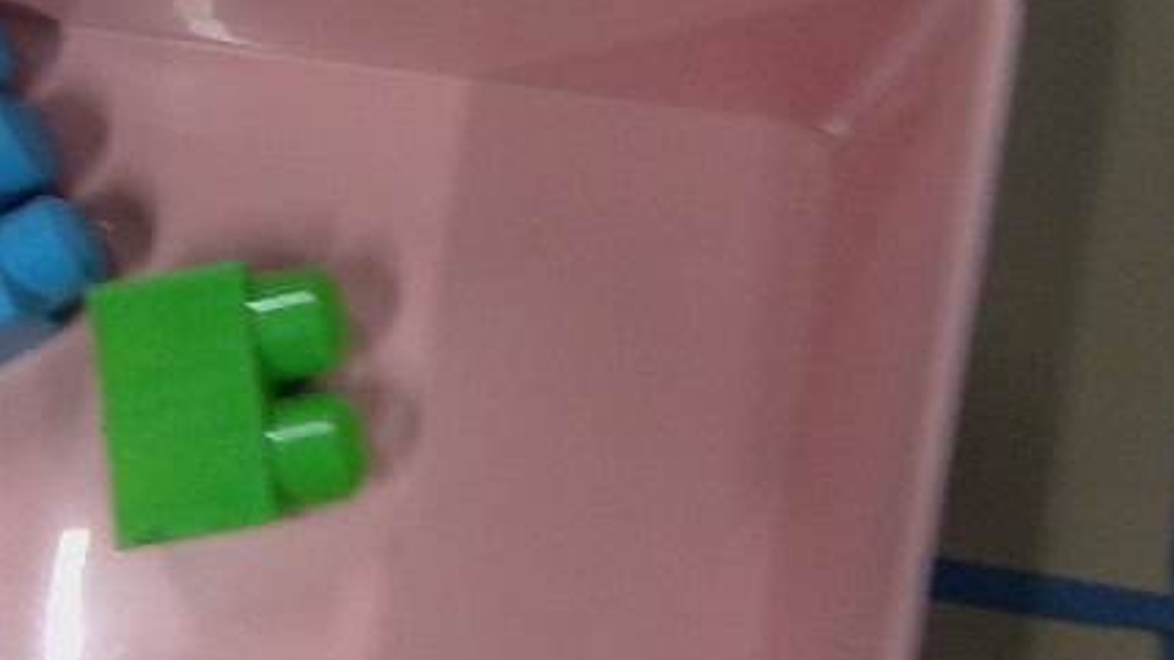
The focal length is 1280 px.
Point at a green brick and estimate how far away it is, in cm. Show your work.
Location: (213, 446)
Edges: (204, 267), (245, 527)
Apparent span = √((245 − 204)² + (527 − 267)²) = 263 px
True span ≈ 6.2 cm
Depth = focal length × true span ÷ apparent span = 1280 × 6.2 ÷ 263 = 30.2 cm
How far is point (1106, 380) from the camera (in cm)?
30.6
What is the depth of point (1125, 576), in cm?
29.9
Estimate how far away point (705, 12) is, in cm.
26.8
